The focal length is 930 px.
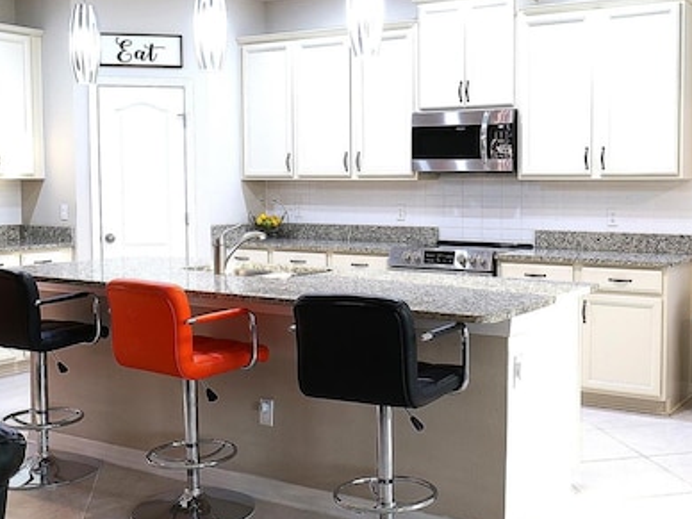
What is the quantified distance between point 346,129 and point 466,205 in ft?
3.38

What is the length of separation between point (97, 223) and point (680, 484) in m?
4.32

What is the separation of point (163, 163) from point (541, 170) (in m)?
2.78

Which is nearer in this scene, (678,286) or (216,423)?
(216,423)

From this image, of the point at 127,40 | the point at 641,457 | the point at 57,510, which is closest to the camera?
the point at 57,510

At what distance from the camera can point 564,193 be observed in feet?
20.6

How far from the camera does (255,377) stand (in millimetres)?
4021

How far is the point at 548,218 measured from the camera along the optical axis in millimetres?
6352

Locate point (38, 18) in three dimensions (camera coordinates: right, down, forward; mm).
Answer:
(-2297, -1800, 6776)

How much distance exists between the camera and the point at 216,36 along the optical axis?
3.73 meters

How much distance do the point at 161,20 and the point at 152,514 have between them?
4.11 metres

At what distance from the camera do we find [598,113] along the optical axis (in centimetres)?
576

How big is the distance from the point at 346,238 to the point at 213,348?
365cm

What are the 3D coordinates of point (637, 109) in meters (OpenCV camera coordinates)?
(1.73, -0.89, 5.65)

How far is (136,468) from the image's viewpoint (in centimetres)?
442

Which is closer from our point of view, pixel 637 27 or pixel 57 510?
pixel 57 510

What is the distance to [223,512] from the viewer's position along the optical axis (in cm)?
383

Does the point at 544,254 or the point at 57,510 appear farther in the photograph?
the point at 544,254

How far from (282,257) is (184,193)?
0.91 metres

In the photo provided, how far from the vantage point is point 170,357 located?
11.2 ft

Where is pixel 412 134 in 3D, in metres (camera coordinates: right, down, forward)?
(0.46, -0.86, 6.42)

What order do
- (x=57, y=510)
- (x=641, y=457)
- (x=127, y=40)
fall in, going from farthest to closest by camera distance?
(x=127, y=40) → (x=641, y=457) → (x=57, y=510)

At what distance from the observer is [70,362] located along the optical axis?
15.3 feet
